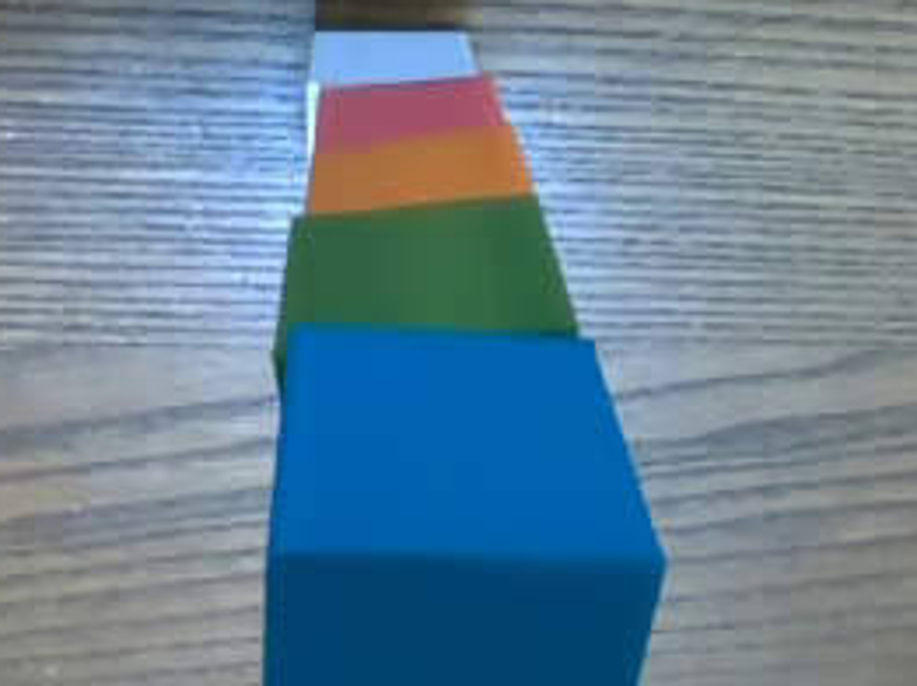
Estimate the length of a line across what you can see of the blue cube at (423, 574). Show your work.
Physical size ≈ 2.7 cm
Edge pixels: (271, 569), (659, 582)
Size in the image = √((659 - 271)² + (582 - 569)²) = 388 px
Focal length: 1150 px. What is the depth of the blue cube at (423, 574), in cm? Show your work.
Depth = focal length · physical size / size in the image = 1150 · 2.7 / 388 = 8.0 cm
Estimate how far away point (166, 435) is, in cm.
22.1
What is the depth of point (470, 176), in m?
0.129
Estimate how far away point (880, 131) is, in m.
0.203
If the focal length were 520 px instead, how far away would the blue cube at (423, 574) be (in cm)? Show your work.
Depth = focal length · physical size / size in the image = 520 · 2.7 / 388 = 3.6 cm
